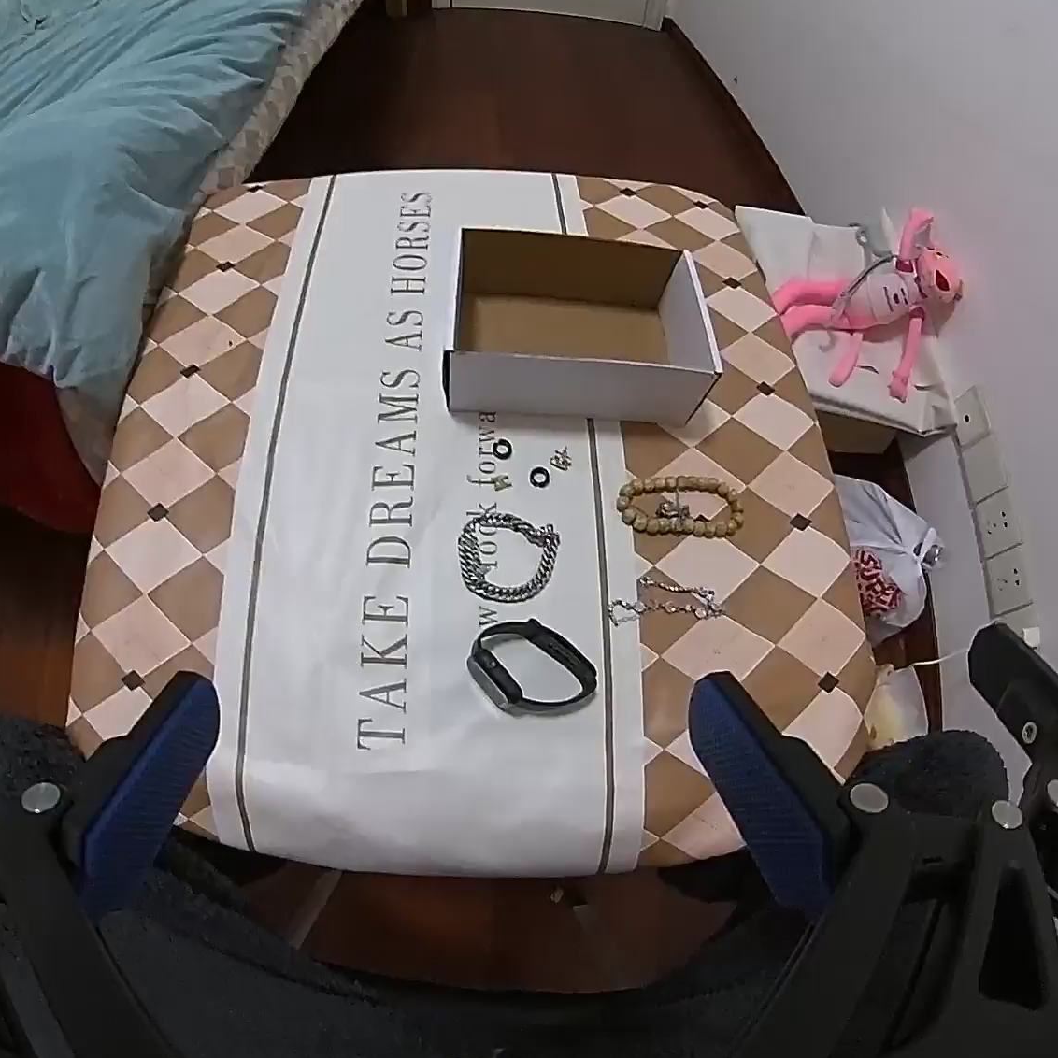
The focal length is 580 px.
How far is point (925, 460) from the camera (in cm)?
73.2
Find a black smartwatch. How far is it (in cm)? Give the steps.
Position in the image: (484, 667)
Edges: (484, 629), (573, 710)
Apparent size = √((573 - 484)² + (710 - 629)²) = 120 px
Real size ≈ 7.3 cm
Depth = focal length × real size / apparent size = 580 × 7.3 / 120 = 35.3 cm
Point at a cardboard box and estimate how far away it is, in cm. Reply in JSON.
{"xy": [567, 326], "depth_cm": 43.0}
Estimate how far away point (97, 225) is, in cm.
35.3
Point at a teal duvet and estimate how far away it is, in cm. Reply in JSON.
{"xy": [147, 64], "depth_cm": 43.2}
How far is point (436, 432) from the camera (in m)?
0.396
